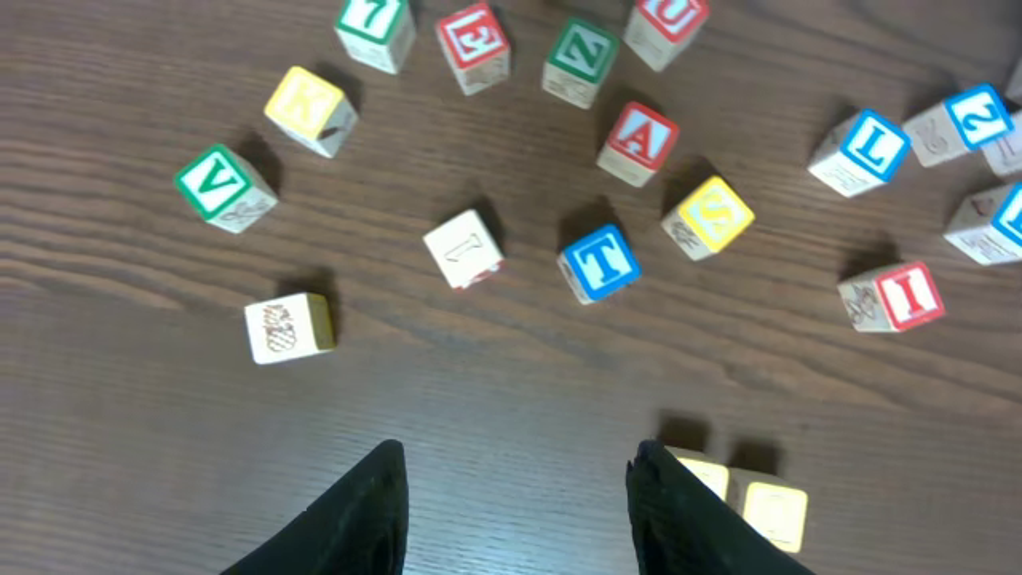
> Give me the range from the camera to the pale block at [289, 325]. Answer in a sentence.
Looking through the camera, the pale block at [289, 325] is about 25.3 cm away.
> Exceeds 6 cm in width: the yellow block at [307, 98]?
no
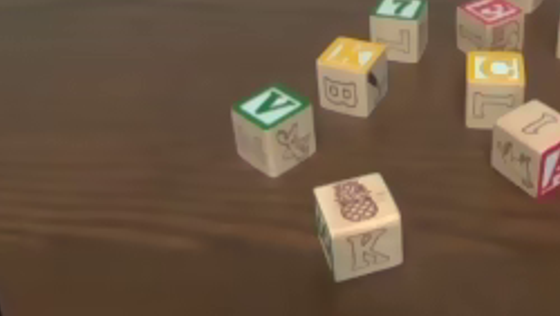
> Give me the range from the camera to the pale block at [352, 66]. Answer in a sentence.
Looking through the camera, the pale block at [352, 66] is about 39.1 cm away.
> Exceeds 5 cm in width: the pale block at [352, 66]?
no
